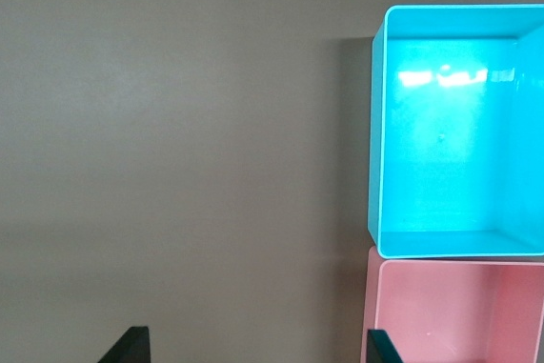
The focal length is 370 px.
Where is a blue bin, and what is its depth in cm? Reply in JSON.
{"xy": [473, 79], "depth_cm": 55.0}
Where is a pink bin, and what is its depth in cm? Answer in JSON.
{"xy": [462, 320], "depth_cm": 61.8}
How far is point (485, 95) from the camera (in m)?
0.56
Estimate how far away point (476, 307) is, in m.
0.61
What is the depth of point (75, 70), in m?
0.54
